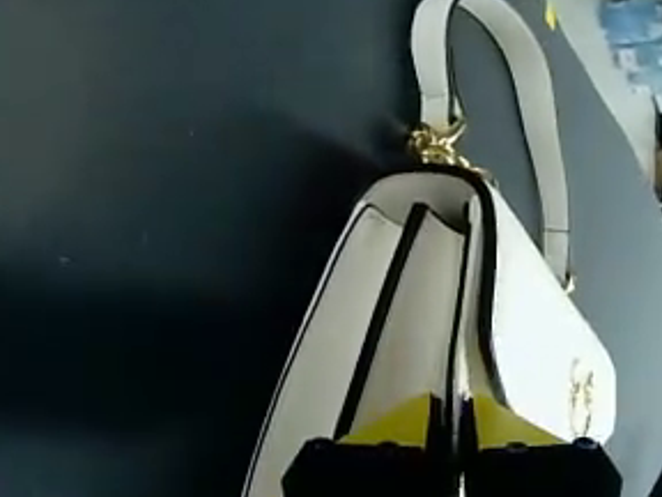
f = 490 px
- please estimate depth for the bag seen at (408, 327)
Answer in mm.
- 118 millimeters
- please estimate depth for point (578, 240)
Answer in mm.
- 325 millimeters
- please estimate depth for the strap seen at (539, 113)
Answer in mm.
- 237 millimeters
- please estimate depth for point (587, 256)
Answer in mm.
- 341 millimeters
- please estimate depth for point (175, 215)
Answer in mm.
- 119 millimeters
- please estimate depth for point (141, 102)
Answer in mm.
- 108 millimeters
